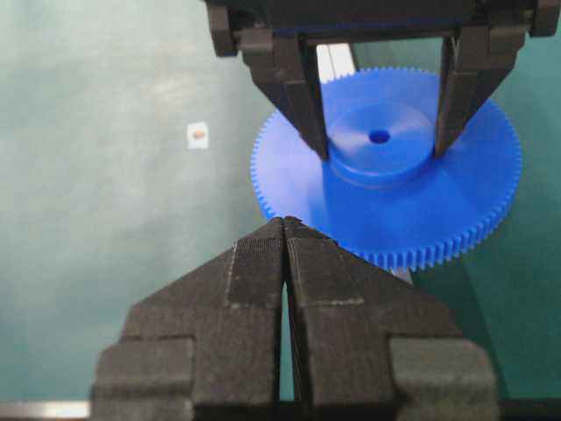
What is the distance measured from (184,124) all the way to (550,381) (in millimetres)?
371

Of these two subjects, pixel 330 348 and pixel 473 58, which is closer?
pixel 330 348

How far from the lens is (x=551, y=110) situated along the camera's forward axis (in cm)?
51.3

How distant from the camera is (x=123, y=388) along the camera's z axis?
7.8cm

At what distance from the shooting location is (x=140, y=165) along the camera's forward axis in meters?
0.515

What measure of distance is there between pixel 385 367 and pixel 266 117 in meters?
0.470

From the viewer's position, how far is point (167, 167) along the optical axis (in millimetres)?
511

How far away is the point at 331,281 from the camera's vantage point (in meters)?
0.106

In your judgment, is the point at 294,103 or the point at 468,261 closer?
the point at 294,103

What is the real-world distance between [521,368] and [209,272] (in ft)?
1.075

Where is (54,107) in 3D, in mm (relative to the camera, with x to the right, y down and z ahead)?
(-225, -113, 577)

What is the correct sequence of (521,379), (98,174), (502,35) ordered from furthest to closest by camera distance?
1. (98,174)
2. (521,379)
3. (502,35)

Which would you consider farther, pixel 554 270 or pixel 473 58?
pixel 554 270

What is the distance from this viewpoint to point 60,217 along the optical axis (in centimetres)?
48.8

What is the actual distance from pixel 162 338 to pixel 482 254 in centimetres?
38.7

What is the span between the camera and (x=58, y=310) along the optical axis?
1.419 feet

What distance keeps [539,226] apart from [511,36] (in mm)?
255

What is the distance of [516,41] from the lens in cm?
22.4

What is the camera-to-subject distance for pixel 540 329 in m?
0.389

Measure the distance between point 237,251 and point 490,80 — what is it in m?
0.166

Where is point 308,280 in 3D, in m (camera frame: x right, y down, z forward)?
(0.006, 0.012, 0.108)

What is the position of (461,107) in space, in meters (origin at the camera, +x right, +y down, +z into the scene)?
(0.083, -0.050, 0.256)

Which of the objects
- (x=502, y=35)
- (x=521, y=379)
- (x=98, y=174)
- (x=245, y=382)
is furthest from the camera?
(x=98, y=174)
